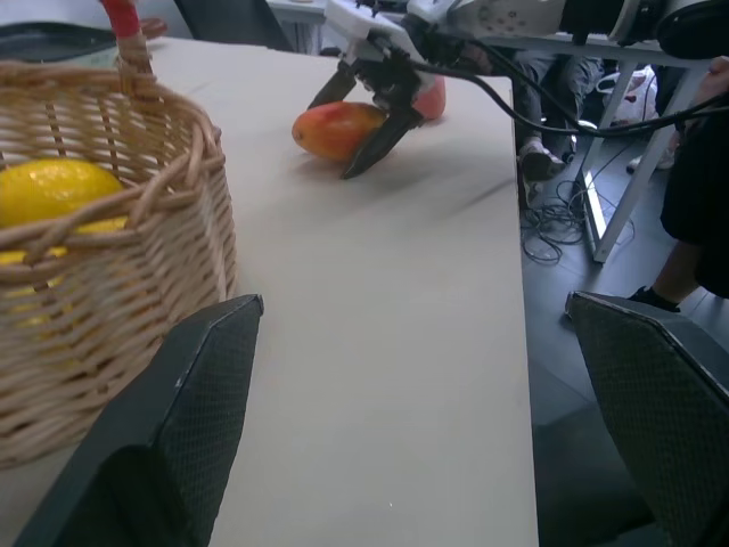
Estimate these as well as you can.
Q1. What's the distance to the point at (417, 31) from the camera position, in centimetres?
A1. 37 centimetres.

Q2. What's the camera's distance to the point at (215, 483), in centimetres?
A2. 7 centimetres.

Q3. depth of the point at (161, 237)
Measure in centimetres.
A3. 17 centimetres.

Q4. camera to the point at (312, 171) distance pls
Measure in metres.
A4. 0.42 metres.

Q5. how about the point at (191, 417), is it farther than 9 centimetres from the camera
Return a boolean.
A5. False

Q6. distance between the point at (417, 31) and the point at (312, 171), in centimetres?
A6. 15 centimetres.

